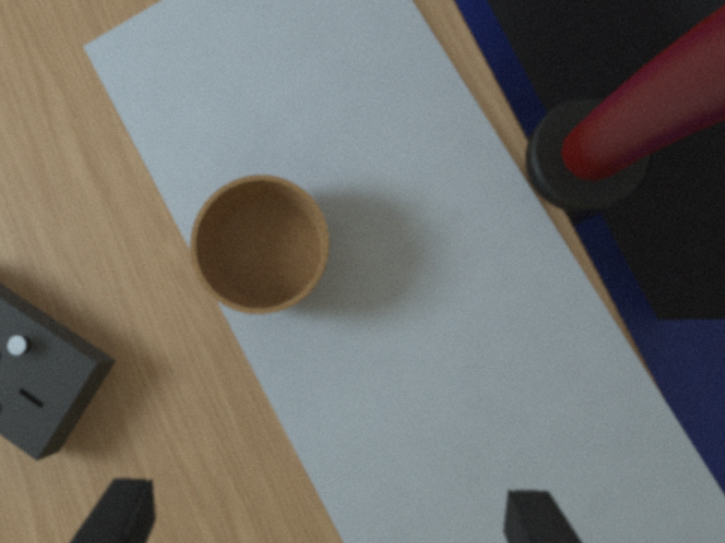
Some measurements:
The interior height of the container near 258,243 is 4.6 cm.
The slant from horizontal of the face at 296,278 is 0 degrees.
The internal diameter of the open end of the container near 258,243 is 9.7 cm.
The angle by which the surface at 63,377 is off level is 0 degrees.
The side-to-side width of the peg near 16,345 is 1.5 cm.
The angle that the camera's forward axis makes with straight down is 5 degrees.
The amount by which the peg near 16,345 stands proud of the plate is 0.9 cm.
